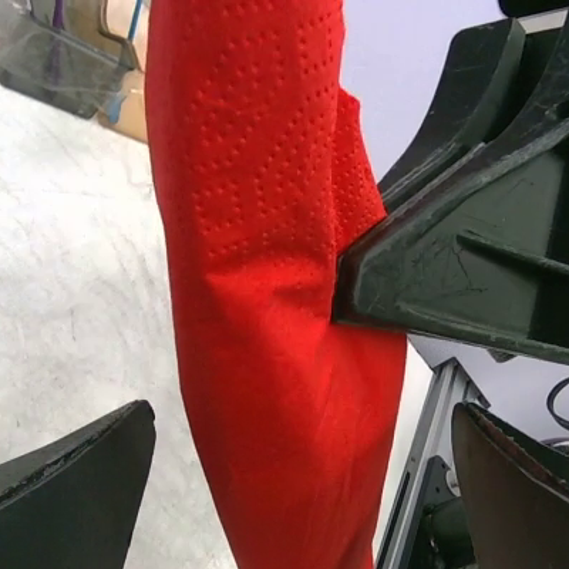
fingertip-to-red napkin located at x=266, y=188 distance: 82mm
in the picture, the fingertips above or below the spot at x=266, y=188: below
